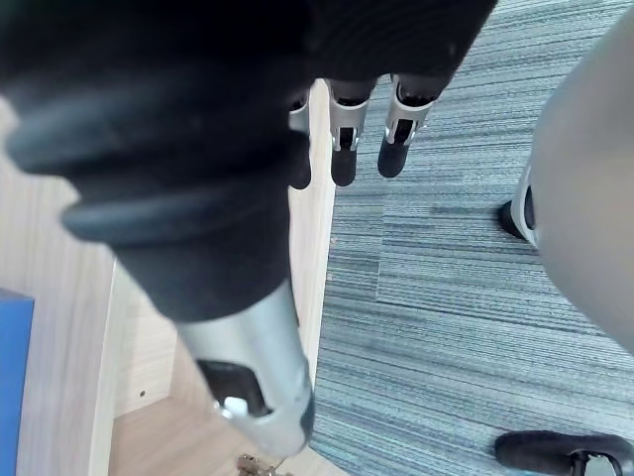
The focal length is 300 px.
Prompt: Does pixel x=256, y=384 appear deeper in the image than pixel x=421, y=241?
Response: No

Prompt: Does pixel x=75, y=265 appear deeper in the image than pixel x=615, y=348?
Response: No

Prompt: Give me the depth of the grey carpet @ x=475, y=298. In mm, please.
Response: 537 mm

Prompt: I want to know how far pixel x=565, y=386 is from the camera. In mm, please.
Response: 471 mm

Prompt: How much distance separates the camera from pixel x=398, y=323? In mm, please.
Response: 589 mm

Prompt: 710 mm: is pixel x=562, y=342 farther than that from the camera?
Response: No

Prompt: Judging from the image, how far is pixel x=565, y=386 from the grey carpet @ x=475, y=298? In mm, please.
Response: 181 mm

